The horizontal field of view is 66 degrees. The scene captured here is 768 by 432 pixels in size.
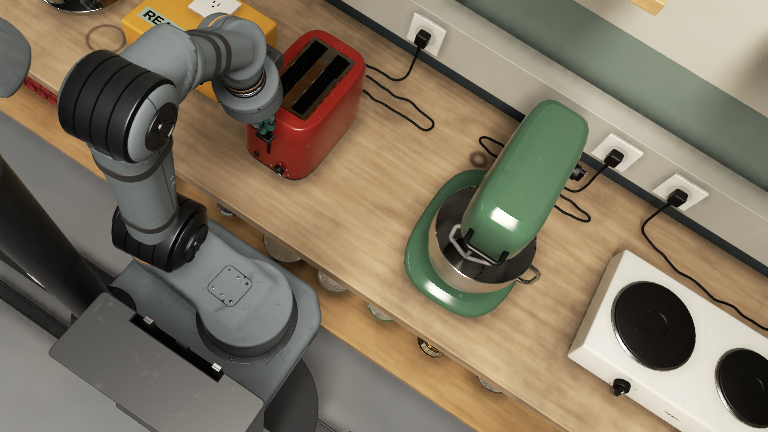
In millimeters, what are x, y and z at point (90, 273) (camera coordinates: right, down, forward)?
(-354, 69, 711)

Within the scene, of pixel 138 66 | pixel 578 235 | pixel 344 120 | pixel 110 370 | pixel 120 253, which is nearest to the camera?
pixel 138 66

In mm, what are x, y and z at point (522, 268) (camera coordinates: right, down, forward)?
(269, 102, 1143)

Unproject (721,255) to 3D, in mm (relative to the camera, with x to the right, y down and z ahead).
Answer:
(816, 96, 1426)

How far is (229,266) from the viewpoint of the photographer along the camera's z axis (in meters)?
0.85

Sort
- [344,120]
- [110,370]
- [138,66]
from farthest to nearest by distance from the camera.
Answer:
[344,120], [110,370], [138,66]

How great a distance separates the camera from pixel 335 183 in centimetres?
130.9

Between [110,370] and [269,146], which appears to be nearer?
[110,370]

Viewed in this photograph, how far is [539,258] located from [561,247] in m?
0.07

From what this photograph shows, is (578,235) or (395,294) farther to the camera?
(578,235)

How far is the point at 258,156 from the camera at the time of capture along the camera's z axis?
1267mm

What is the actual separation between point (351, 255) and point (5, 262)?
4.372ft

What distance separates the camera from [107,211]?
2.06 meters

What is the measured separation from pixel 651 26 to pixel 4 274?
1.99m

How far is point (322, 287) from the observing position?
179.3cm

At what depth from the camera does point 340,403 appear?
1.95m

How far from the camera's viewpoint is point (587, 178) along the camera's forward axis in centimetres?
144.4

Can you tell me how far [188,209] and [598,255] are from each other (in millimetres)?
949

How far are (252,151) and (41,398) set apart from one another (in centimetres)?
115.3

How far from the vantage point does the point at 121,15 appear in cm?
138.2

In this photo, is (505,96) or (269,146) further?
(505,96)

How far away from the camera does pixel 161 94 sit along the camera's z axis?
1.830 ft

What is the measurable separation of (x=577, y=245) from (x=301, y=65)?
73.9 centimetres
